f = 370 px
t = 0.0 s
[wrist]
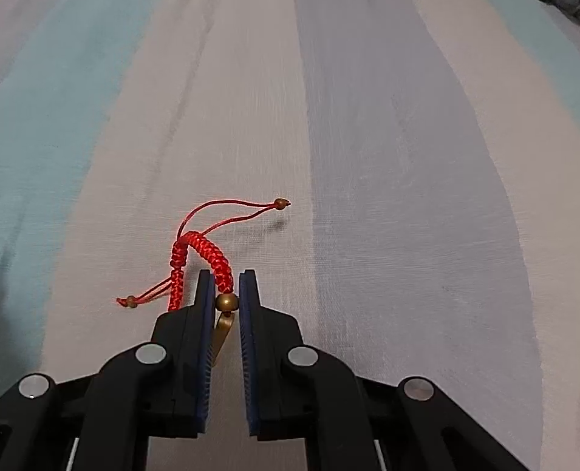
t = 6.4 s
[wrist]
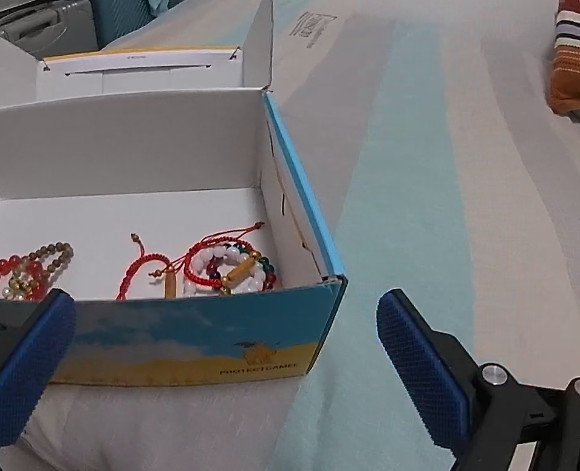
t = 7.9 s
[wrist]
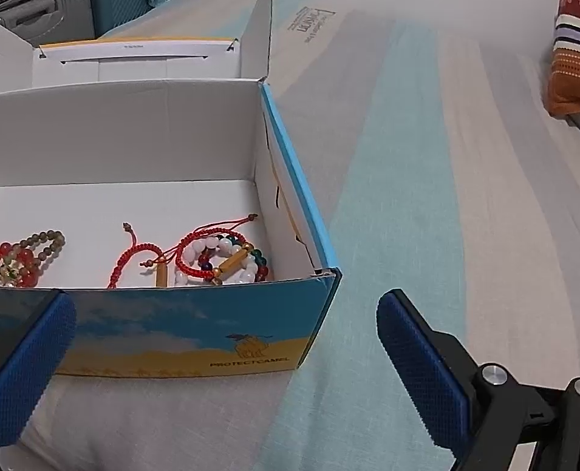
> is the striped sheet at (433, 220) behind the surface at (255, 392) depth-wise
Yes
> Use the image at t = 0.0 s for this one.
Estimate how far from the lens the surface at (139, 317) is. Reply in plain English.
The camera is 18.6 centimeters from the surface at (139, 317).
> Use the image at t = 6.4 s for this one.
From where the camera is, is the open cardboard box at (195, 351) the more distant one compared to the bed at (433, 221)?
No
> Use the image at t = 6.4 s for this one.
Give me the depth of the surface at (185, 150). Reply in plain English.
Somewhere near 36.8 centimeters.
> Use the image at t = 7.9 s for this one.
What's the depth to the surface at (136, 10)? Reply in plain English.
Looks like 96.4 centimeters.
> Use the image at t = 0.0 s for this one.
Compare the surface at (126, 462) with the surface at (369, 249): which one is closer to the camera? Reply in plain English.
The surface at (126, 462) is in front.
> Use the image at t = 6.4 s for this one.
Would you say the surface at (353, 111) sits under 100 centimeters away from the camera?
Yes
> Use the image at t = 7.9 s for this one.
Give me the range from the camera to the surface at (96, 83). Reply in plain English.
29.6 centimeters from the camera.
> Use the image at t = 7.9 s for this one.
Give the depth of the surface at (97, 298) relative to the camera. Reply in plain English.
It's roughly 16.3 centimeters from the lens.
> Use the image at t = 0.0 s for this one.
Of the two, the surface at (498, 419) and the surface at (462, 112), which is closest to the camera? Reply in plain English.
I'd say the surface at (498, 419).
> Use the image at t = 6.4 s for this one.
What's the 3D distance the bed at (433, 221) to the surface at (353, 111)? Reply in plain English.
That's roughly 28.5 centimeters.
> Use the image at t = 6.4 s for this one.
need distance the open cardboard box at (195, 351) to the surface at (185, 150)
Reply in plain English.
Roughly 22.8 centimeters.
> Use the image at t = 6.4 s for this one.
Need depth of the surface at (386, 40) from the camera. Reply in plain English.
It's roughly 93.7 centimeters from the lens.
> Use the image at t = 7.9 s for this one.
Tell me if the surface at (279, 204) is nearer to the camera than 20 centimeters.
No
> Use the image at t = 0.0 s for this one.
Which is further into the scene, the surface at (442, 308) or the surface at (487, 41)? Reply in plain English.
The surface at (487, 41), I'd say.
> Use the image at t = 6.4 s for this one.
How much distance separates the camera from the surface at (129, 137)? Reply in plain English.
I'd estimate 34.2 centimeters.
